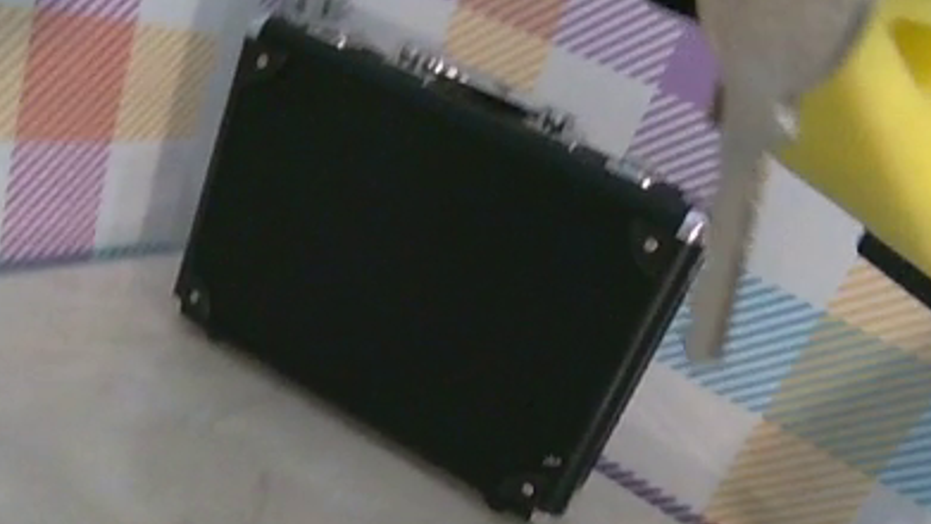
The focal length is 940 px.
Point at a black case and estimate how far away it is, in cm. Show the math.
Location: (408, 241)
Endpoints: (217, 142), (641, 373)
Apparent size = sqrt((641 - 217)^2 + (373 - 142)^2) = 483 px
True size ≈ 29.3 cm
Depth = focal length * true size / apparent size = 940 * 29.3 / 483 = 57.0 cm
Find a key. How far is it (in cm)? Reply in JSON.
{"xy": [784, 5], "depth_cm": 6.6}
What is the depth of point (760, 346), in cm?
66.7
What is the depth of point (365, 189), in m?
0.546
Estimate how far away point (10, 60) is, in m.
0.591
